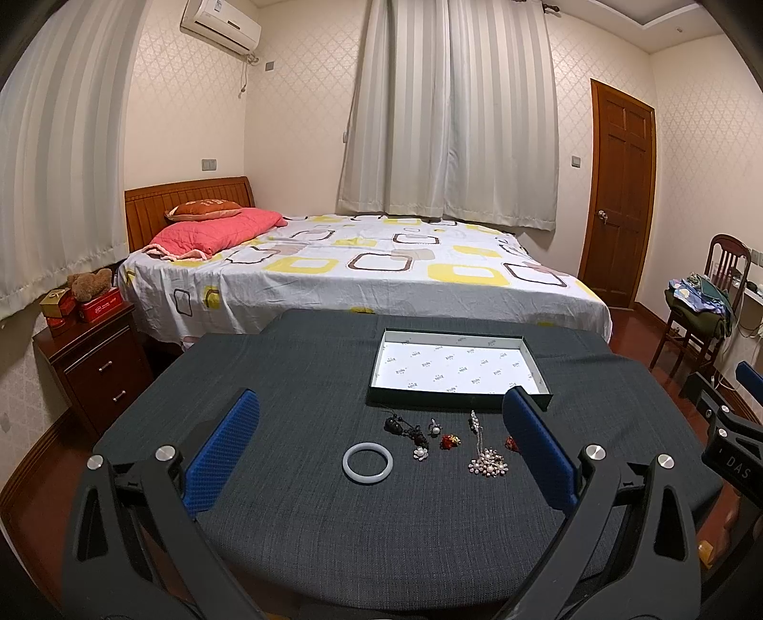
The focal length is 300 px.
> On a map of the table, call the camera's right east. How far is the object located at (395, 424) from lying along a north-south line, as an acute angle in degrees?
about 38 deg
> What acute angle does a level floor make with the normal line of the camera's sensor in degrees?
about 24 deg
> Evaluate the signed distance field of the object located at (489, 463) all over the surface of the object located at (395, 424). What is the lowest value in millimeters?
about 63 millimetres
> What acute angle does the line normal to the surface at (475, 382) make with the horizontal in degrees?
about 89 deg
